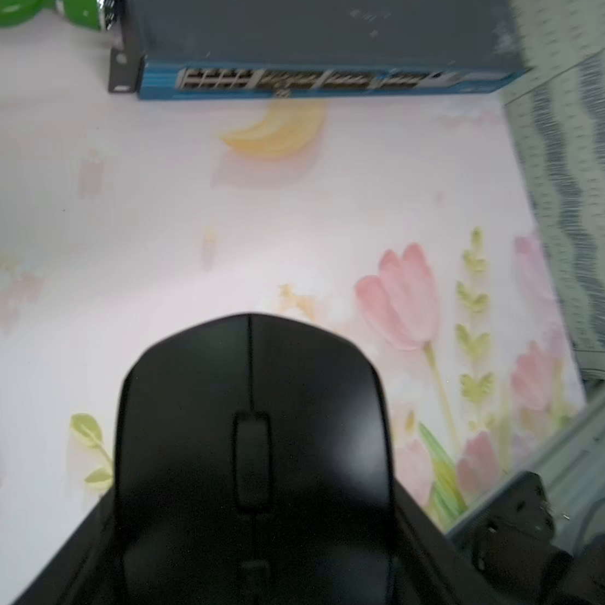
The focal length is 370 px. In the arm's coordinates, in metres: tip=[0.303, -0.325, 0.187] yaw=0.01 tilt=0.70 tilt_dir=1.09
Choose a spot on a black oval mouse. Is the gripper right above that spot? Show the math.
Black oval mouse: pixel (312, 530)
Where the gripper would land: (255, 491)
Error right in the picture ≈ 0.000 m
Error up in the picture ≈ 0.003 m
Picture right, in the arm's axes = (cos(yaw), sin(yaw)) = (cos(0.01), sin(0.01)) = (1.000, 0.010)
Picture up, in the arm's axes = (-sin(yaw), cos(yaw)) = (-0.010, 1.000)
Move = error right × picture right + error up × picture up = 0.000 × (1.000, 0.010) + 0.003 × (-0.010, 1.000) = (0.000, 0.003) m
Goal = tip + move = (0.303, -0.325) + (0.000, 0.003) = (0.303, -0.322) m
Distance to move = √(0.000² + 0.003²) = 0.003 m
Lined up (within 0.02 m)? 0.003 < 0.02, so yes
